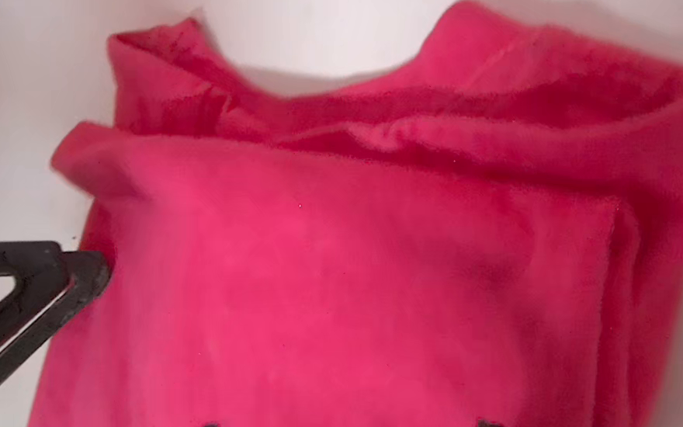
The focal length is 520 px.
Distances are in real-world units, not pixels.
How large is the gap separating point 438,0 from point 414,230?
6.1cm

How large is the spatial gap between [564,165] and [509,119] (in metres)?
0.018

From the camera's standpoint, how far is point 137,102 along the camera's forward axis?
0.759 ft

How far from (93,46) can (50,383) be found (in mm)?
185

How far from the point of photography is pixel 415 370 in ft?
0.422

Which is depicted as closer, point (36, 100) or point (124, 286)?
point (124, 286)

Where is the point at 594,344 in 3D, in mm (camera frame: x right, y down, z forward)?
(48, 23, 103)

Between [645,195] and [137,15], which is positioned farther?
[137,15]

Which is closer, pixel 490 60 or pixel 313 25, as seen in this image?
pixel 490 60

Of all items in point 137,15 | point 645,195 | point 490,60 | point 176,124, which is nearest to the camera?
point 645,195

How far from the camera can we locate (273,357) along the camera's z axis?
0.157m

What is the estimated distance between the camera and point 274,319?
0.157m

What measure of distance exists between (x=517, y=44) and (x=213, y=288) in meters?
0.114

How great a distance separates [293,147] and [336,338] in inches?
2.33

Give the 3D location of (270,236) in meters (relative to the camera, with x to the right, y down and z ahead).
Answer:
(-0.021, 0.006, 0.155)

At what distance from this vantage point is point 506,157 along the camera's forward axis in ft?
0.388

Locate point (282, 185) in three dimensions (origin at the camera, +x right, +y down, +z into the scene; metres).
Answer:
(-0.017, -0.008, 0.150)

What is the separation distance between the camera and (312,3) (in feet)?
0.579

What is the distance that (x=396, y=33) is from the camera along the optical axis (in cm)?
15.0

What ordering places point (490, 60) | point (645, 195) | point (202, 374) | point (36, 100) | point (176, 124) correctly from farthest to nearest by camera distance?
point (36, 100)
point (176, 124)
point (202, 374)
point (490, 60)
point (645, 195)

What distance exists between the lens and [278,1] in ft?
0.622

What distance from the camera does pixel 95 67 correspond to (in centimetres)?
31.3
